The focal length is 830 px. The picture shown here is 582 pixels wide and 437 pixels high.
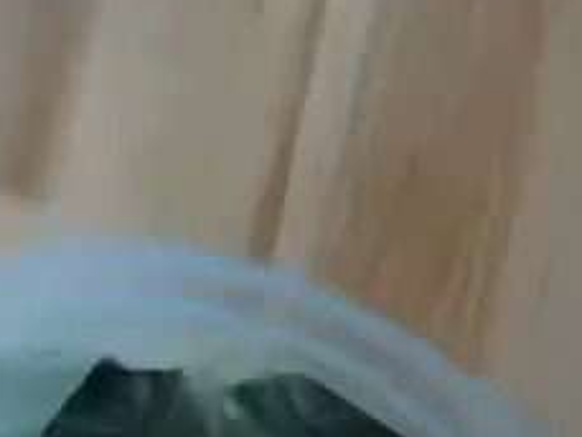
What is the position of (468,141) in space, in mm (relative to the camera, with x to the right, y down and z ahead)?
(32, -14, 164)

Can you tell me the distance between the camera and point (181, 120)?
161mm

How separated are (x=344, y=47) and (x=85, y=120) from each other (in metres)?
0.05

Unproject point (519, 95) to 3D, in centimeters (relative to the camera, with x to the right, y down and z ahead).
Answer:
(4.2, -2.3, 16.5)

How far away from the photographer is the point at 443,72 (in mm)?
165

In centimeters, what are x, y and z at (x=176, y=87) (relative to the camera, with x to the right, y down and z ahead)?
(-2.3, -2.6, 16.2)

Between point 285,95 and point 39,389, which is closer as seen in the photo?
point 39,389

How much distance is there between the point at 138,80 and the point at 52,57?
18mm

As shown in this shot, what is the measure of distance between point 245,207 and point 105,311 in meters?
0.03

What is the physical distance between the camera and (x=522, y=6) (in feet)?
0.55

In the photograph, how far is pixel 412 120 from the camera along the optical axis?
0.16m

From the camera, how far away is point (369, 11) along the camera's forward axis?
0.545 feet

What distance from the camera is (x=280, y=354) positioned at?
6.11 inches

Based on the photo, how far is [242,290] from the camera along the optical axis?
0.16 m

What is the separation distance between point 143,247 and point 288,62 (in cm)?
4.5

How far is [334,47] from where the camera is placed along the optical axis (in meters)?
0.17

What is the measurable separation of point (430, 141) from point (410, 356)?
0.04 meters

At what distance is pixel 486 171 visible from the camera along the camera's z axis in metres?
0.16

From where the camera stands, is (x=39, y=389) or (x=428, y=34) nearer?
(x=39, y=389)
